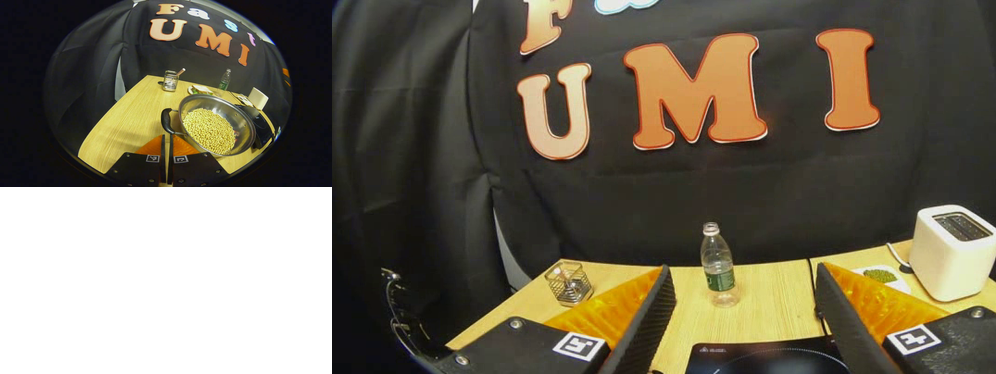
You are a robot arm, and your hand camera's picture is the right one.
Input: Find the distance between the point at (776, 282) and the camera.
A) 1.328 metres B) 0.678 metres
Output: B
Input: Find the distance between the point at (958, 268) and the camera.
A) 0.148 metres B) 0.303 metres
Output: B
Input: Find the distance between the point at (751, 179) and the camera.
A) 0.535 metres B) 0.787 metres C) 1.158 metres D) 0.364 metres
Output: B
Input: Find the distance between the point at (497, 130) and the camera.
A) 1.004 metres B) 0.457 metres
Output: A
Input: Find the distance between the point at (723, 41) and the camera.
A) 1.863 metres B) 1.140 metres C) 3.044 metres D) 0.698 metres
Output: D
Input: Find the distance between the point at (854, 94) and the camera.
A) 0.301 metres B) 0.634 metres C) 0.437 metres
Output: B
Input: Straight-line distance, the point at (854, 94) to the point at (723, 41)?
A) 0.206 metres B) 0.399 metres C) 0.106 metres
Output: B
